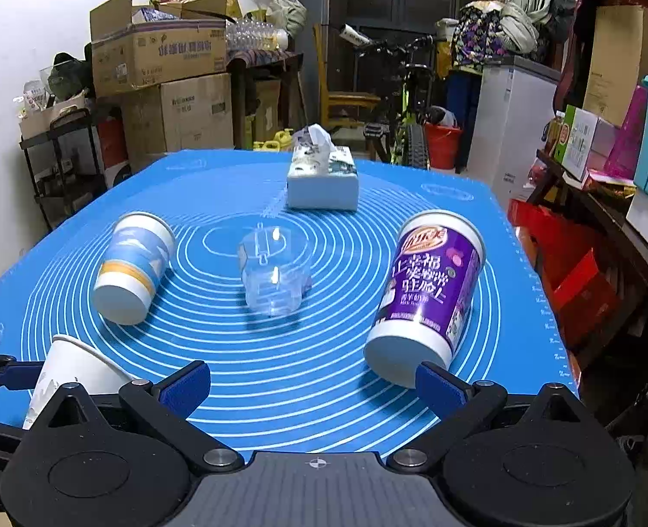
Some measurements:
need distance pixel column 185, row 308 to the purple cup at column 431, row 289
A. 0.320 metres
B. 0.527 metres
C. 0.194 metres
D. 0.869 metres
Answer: C.
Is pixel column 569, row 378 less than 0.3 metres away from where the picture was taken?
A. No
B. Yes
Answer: B.
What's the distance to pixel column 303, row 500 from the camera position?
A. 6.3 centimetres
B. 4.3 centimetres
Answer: B.
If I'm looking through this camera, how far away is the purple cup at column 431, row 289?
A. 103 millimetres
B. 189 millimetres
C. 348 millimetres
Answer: B.
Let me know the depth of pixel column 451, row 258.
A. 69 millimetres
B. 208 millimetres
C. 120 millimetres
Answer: B.
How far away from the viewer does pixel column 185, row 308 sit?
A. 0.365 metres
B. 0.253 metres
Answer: B.
